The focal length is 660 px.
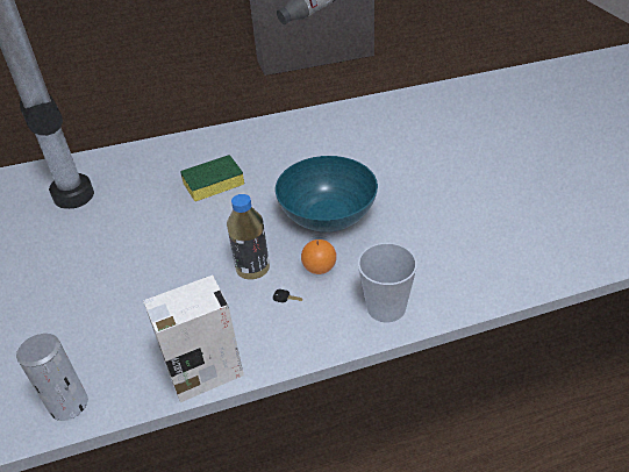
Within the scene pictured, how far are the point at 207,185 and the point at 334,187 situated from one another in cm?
24.0

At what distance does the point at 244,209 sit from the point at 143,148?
0.48m

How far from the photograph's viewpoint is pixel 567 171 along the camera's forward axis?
50.91 inches

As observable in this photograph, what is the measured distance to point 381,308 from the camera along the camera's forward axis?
3.325 feet

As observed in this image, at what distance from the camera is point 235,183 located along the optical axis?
1.30 m

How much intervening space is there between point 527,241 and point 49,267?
2.739 ft

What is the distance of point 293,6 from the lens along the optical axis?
1278 mm

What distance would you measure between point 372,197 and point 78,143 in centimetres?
194.1

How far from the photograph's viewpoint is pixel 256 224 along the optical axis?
1.06 meters

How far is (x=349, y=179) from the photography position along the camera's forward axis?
1.26 meters

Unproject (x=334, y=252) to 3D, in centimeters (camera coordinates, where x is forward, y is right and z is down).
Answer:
(110.6, 3.3, 2.8)

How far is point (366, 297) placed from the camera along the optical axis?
1.02 metres

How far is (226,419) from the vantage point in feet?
5.89

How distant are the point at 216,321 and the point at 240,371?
4.84 inches

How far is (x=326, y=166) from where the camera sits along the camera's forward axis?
4.156 feet

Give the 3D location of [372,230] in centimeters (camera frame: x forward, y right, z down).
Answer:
(119.9, 10.6, -1.0)

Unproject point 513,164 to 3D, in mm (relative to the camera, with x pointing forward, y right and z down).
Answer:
(1319, 403, -145)
